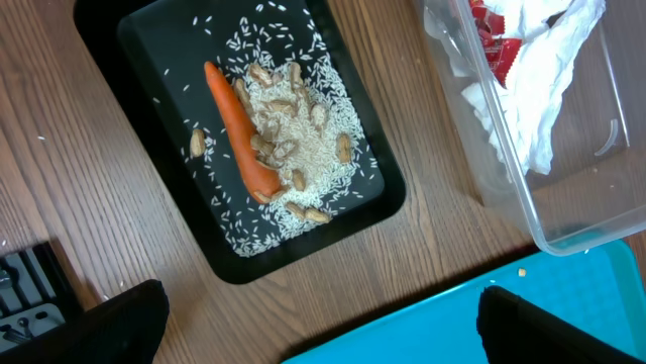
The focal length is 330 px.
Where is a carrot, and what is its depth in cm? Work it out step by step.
Position in the image: (260, 180)
Edges: (205, 64), (269, 197)
Span in the image = √((269 − 205)² + (197 − 64)²) = 148 px
Actual span ≈ 13.4 cm
Distance = focal length × actual span / span in the image = 330 × 13.4 / 148 = 29.9 cm
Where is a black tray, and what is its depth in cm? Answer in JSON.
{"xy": [99, 15], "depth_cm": 28.6}
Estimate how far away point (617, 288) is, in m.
0.353
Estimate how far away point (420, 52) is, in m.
0.309
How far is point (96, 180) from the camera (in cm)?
31.6
